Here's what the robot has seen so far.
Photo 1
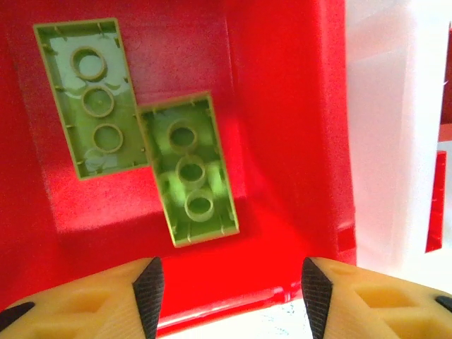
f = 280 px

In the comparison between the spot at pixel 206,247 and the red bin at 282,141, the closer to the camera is the red bin at 282,141.
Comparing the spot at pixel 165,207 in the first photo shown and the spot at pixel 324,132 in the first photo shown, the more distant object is the spot at pixel 165,207 in the first photo shown.
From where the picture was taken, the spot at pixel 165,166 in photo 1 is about 12.2 centimetres away.
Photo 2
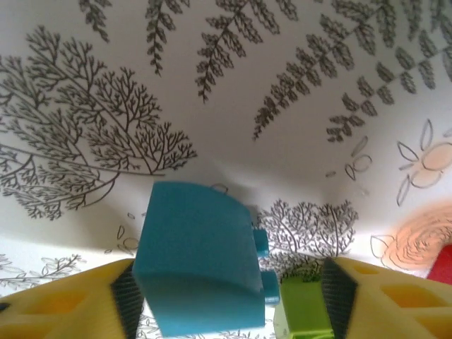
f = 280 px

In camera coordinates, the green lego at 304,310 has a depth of 10.2 centimetres.
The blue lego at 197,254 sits 6.4 centimetres from the camera.
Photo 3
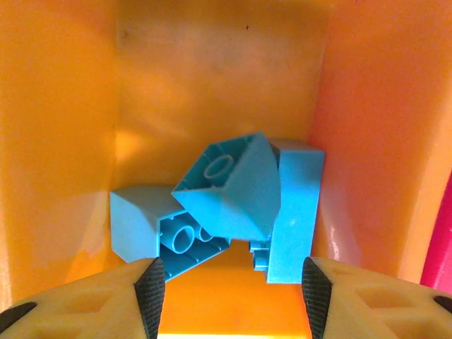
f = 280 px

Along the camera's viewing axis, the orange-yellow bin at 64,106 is 9.2 centimetres out.
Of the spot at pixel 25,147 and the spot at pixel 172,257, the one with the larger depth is the spot at pixel 172,257.
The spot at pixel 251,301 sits 13.6 centimetres from the camera.
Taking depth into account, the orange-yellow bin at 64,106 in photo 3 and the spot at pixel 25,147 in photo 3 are 2.2 centimetres apart.
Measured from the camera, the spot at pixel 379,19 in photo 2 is 6.1 centimetres away.
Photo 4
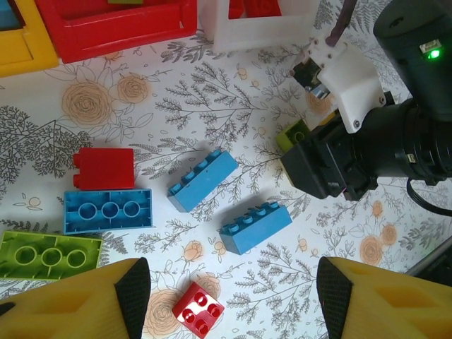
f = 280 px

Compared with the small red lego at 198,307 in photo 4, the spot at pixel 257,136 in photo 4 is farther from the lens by 6.9 centimetres.
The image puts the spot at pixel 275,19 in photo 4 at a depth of 27.8 centimetres.
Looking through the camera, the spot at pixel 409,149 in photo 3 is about 7.6 centimetres away.
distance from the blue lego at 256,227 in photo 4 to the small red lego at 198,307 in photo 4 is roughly 8.4 centimetres
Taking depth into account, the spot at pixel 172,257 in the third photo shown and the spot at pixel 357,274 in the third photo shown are 8.0 centimetres apart.
